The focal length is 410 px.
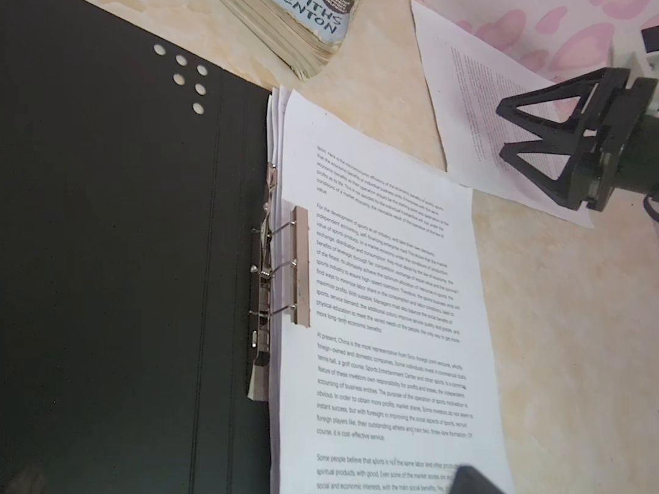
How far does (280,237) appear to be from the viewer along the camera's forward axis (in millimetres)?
249

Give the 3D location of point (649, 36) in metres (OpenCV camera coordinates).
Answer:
(0.274, -0.174, 0.428)

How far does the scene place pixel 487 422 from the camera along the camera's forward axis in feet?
1.110

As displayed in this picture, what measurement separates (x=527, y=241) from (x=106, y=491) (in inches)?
17.65

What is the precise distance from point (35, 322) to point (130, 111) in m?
0.121

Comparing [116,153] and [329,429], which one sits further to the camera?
[329,429]

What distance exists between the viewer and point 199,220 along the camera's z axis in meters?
0.228

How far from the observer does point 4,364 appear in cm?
14.6

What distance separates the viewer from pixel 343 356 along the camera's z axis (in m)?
0.265

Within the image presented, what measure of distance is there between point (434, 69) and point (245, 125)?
282 millimetres

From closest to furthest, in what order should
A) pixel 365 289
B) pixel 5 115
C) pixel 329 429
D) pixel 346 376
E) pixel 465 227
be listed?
pixel 5 115 < pixel 329 429 < pixel 346 376 < pixel 365 289 < pixel 465 227

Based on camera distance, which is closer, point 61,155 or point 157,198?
point 61,155

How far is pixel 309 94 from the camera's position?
1.086 ft

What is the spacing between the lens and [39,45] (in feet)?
0.641

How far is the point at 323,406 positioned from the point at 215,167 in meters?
0.150

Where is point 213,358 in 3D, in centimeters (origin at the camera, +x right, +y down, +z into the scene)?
(-6.2, 5.5, 20.9)

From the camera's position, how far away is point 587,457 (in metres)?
0.419
